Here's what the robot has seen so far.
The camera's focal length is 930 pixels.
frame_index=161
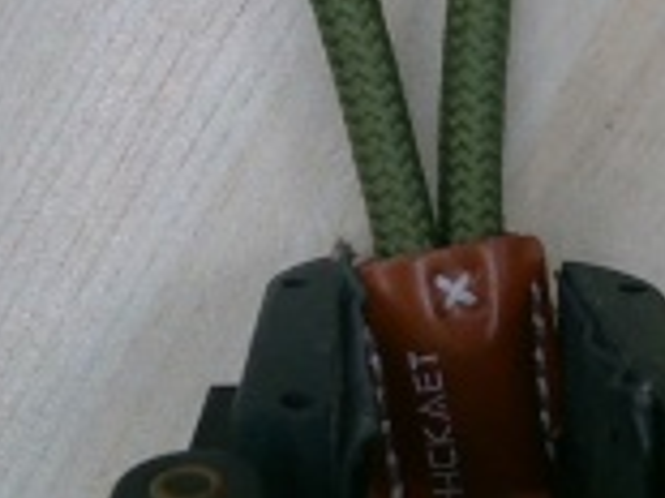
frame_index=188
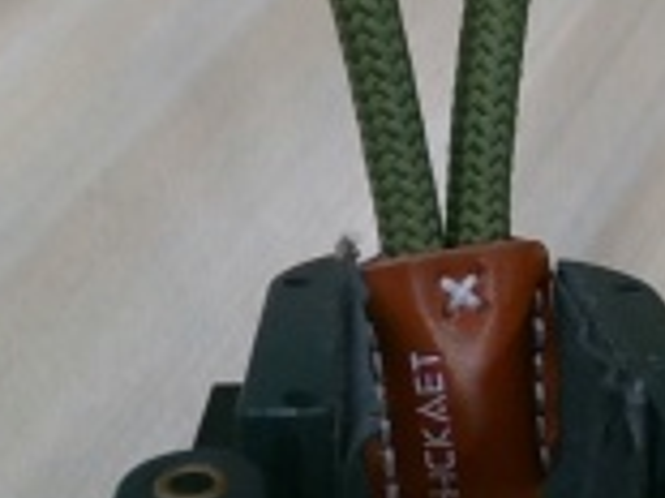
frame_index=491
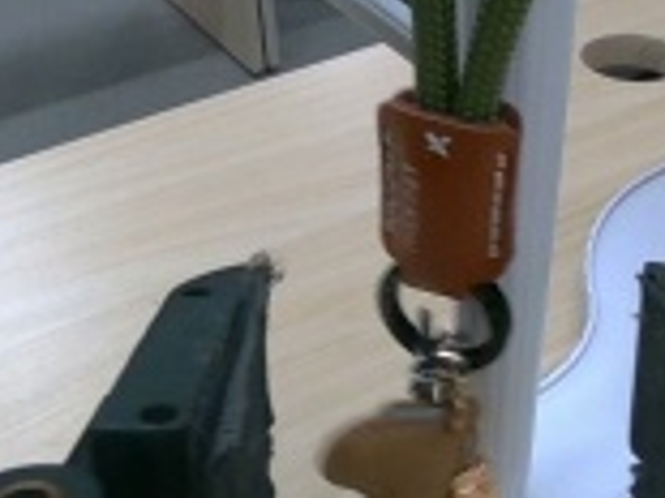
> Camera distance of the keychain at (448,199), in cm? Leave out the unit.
15.5
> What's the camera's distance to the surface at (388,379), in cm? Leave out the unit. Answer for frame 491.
30.9
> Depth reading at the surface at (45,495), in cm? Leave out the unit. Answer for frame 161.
12.0
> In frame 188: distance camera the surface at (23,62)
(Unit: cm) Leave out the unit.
18.4
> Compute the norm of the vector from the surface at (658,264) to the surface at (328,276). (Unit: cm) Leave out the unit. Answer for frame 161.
4.7
